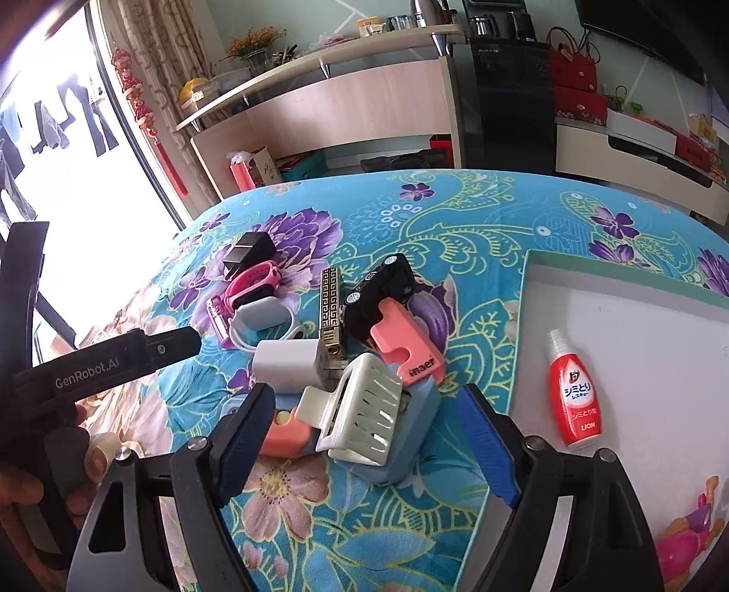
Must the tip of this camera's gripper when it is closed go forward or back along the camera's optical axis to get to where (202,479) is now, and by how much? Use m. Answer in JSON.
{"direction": "back", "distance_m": 0.073}

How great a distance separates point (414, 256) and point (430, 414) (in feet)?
0.497

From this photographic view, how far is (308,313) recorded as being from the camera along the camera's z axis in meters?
0.233

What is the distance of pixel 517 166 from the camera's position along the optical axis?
955 mm

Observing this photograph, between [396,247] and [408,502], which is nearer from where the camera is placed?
[408,502]

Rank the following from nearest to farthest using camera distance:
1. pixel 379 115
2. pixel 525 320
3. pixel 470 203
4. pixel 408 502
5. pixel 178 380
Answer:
pixel 408 502
pixel 525 320
pixel 178 380
pixel 470 203
pixel 379 115

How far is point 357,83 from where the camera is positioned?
102.2cm

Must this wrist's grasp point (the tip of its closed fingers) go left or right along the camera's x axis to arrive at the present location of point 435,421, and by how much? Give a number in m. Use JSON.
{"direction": "right", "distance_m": 0.041}

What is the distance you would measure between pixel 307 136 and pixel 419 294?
155.1cm

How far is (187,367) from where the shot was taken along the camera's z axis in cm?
22.2

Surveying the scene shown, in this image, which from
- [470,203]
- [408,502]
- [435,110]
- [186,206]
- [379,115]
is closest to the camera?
[408,502]

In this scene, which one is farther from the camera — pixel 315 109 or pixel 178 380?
pixel 315 109

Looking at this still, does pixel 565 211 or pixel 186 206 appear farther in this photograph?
pixel 186 206

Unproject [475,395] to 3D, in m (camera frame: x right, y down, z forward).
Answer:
(0.044, 0.032, 0.099)

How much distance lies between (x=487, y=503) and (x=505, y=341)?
109 mm

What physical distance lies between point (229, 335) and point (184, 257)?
0.853 ft

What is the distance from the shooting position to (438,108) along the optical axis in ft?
3.348

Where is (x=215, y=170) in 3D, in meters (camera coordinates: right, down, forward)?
(-0.792, -0.766, 1.198)

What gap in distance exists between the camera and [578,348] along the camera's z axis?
0.146 meters

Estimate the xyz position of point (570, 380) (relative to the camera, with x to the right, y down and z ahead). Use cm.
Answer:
(11.4, 3.7, 11.9)

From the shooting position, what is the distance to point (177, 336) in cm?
13.7

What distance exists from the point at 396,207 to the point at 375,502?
287mm

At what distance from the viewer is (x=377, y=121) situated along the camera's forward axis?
1178 millimetres

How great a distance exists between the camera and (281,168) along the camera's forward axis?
4.609 ft

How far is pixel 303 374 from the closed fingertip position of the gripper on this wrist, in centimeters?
4.4

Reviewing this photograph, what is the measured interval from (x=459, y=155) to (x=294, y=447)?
98.3 centimetres

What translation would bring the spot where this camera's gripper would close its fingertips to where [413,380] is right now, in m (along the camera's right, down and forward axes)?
(0.027, 0.001, 0.022)
